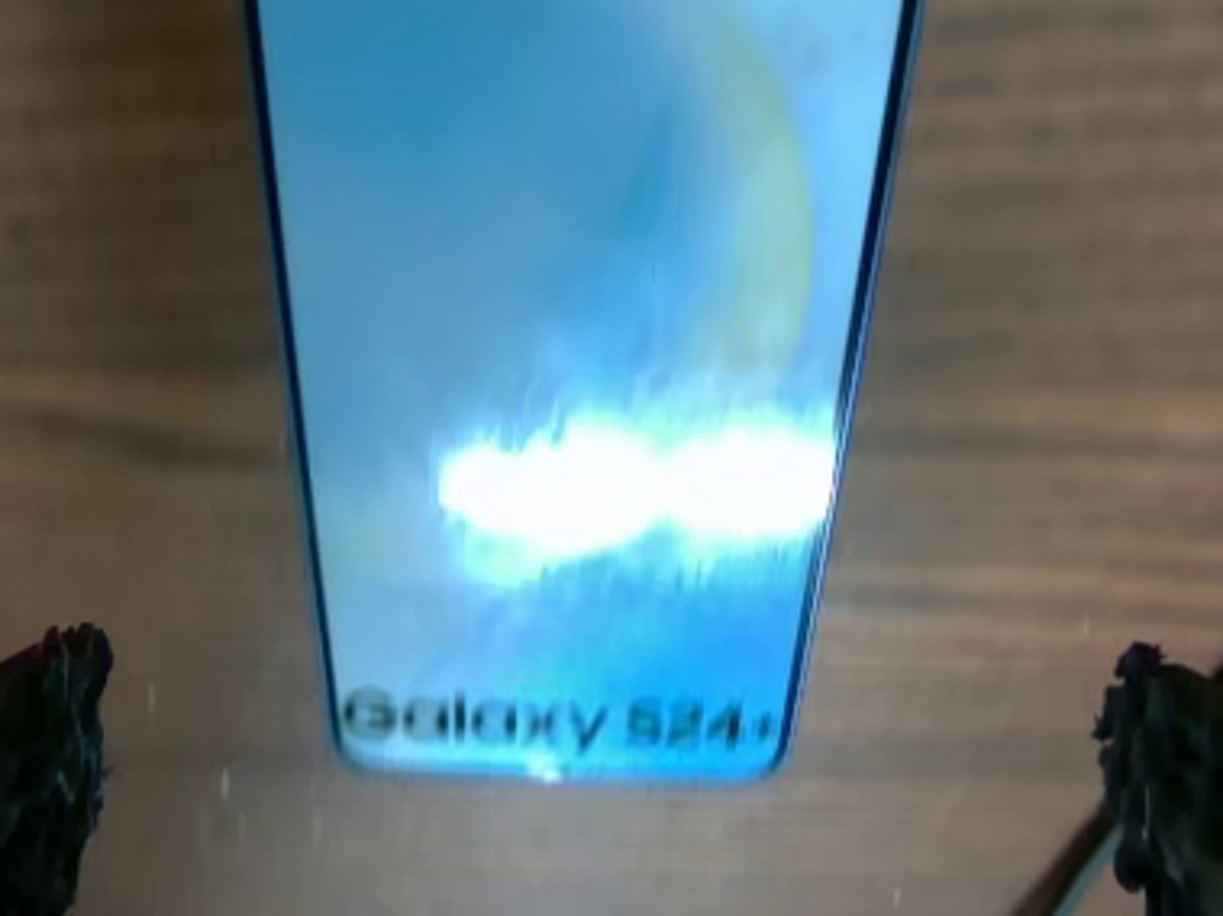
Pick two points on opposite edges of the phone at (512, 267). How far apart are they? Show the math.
True span ~ 7.3 cm
Edges: (279, 267), (872, 267)
Span in the image = 872 - 279 = 593 px
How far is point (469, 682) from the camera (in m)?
0.163
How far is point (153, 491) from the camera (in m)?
0.156
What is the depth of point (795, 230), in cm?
12.7
